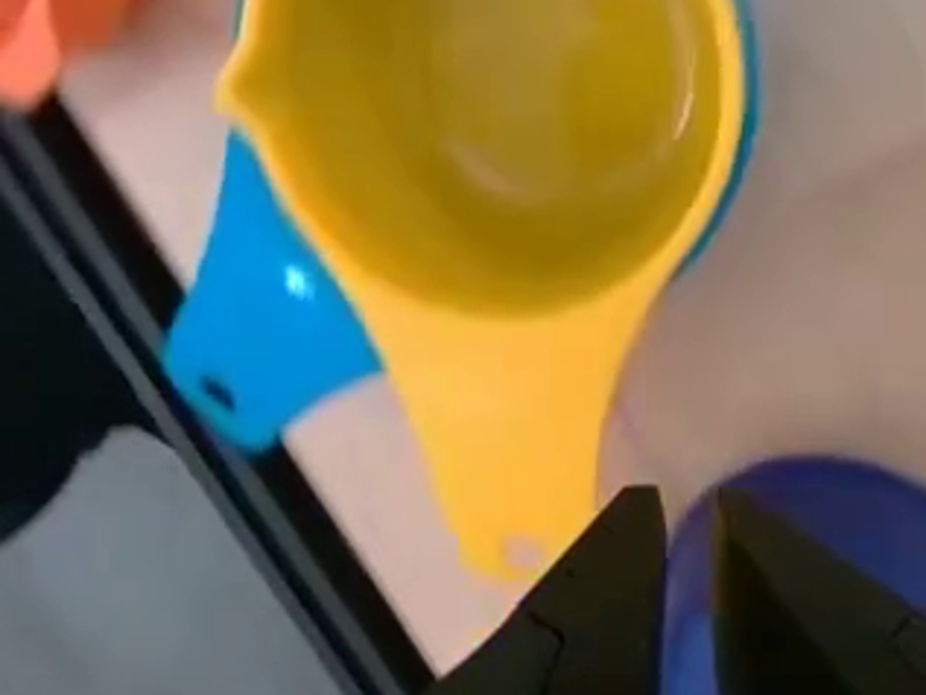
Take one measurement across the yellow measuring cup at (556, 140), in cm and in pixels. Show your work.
Actual size ≈ 7.6 cm
Endpoints: (327, 265), (741, 41)
Size in pixels = √((741 - 327)² + (265 - 41)²) = 471 px
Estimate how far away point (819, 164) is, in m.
0.192
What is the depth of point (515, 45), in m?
0.187
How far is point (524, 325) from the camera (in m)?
0.156
